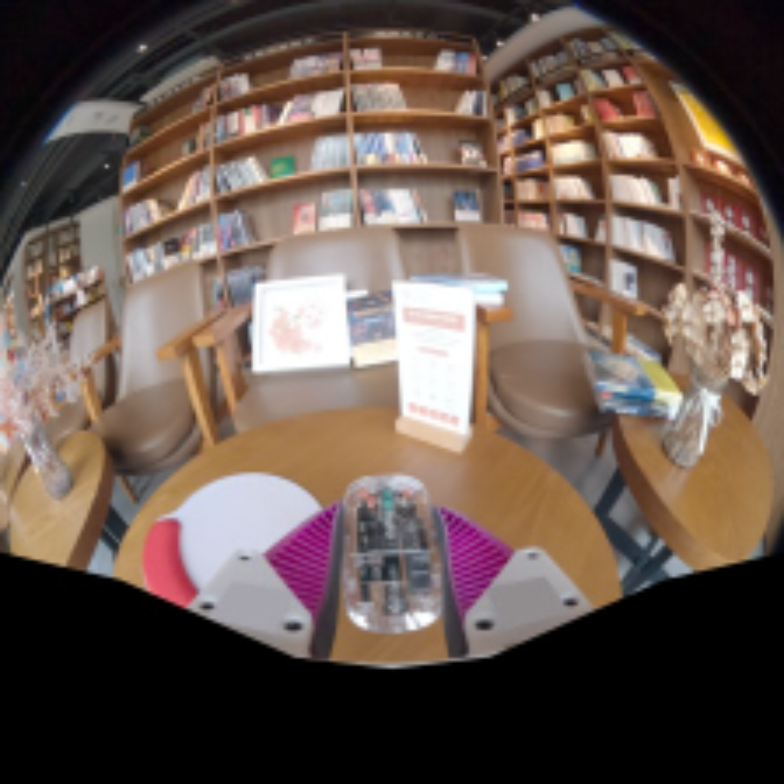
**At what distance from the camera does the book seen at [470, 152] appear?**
1456 millimetres

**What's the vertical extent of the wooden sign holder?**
19 millimetres

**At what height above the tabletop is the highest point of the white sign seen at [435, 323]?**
208 millimetres

